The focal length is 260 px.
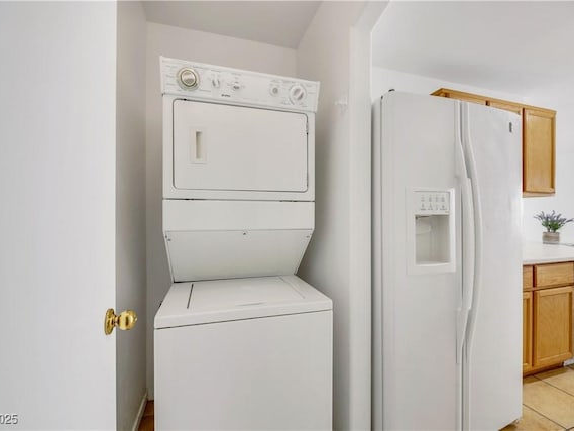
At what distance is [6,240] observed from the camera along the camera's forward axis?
0.46m

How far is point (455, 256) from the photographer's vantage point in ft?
4.64

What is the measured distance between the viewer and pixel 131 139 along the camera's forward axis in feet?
5.03

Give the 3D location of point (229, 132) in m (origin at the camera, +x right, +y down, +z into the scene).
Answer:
(-0.29, -0.41, 1.31)

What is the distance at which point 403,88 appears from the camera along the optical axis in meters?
2.78

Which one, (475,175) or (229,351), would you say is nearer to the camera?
(229,351)

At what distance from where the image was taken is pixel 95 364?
1.98 feet

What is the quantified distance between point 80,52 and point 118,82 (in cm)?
83

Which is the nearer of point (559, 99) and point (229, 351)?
point (229, 351)

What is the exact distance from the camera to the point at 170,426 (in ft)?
3.31

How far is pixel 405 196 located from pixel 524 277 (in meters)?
1.71

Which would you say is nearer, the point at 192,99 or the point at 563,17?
the point at 192,99

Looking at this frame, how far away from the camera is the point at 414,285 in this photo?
4.45 ft

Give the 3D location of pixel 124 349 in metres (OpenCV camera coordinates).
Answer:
(-0.85, 0.70, 1.36)

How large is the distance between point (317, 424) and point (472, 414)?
3.11ft

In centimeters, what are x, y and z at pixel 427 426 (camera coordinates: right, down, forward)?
(73, 110, 138)

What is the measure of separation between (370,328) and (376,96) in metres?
2.38

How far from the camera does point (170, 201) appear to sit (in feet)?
4.04

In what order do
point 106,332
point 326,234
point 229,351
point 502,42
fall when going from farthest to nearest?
1. point 502,42
2. point 326,234
3. point 229,351
4. point 106,332

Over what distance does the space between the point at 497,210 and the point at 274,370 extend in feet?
4.90

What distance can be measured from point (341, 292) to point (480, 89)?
3174 mm

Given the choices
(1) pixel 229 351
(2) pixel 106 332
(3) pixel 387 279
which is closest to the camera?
(2) pixel 106 332

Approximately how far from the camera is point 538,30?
2066 mm
